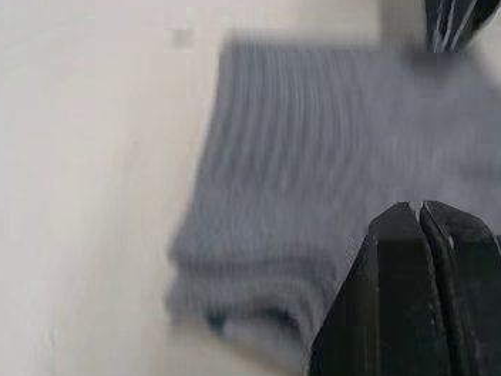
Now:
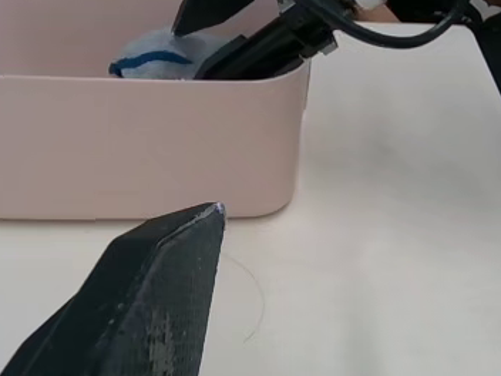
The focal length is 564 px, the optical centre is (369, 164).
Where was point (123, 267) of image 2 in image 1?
on the gripper
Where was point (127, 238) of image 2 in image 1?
on the gripper
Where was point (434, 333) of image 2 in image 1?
out of view
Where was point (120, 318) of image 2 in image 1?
on the gripper
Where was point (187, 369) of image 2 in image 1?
on the gripper
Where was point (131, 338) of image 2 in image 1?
on the gripper
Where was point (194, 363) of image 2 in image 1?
on the gripper
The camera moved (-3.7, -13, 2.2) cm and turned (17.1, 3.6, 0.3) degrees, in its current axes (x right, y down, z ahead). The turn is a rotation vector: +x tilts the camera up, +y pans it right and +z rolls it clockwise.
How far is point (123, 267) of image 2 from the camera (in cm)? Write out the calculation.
In image 1: it moves with the camera, so can't triangulate
Depth by eye ≈ 6.9 cm
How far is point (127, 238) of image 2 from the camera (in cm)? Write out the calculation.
In image 1: it moves with the camera, so can't triangulate
Depth by eye ≈ 7.5 cm
